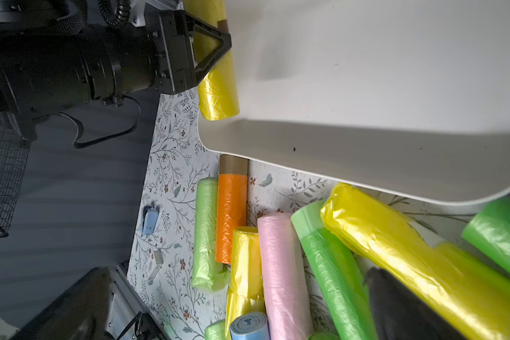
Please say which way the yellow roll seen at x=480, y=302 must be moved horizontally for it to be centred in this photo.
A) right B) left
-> B
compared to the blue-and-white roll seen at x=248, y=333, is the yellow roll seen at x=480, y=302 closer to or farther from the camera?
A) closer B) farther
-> A
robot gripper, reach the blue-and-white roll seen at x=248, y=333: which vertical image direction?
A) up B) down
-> B
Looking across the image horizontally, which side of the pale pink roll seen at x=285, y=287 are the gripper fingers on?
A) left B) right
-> A
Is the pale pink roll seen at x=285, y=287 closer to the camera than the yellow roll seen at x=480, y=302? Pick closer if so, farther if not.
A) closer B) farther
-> B
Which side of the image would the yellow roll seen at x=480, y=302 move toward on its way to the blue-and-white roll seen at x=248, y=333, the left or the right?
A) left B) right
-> A
